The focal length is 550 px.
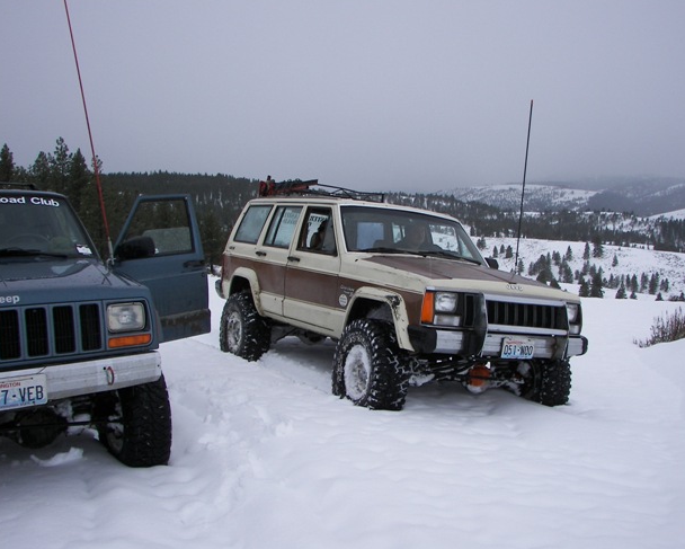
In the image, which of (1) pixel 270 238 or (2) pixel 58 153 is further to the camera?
(2) pixel 58 153

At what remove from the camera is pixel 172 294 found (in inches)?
186

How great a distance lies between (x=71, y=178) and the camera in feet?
164

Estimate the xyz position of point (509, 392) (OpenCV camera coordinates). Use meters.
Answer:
(1.77, 1.25, 5.80)

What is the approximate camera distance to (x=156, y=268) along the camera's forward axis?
4625 millimetres

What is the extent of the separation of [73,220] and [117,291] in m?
1.46

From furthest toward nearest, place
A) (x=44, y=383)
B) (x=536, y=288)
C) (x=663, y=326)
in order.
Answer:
(x=663, y=326) → (x=536, y=288) → (x=44, y=383)

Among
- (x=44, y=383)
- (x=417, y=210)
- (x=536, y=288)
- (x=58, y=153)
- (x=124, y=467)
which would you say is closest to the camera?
(x=44, y=383)

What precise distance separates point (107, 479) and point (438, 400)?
314cm

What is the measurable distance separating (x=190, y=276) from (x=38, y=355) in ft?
6.21

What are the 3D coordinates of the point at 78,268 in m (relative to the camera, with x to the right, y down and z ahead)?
(-1.80, -0.04, 3.75)

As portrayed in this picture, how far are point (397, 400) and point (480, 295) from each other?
114cm

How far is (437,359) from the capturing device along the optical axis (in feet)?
16.4

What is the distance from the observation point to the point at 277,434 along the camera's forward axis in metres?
4.16

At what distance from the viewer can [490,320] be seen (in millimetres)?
4596

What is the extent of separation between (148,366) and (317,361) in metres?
3.81

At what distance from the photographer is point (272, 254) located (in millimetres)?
6715

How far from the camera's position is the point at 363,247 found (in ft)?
18.6

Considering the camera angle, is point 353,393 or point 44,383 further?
point 353,393

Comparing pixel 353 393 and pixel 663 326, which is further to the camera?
pixel 663 326

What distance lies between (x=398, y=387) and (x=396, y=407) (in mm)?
187

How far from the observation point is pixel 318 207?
244 inches

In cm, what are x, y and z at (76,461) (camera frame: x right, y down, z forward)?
(-182, 127, 375)
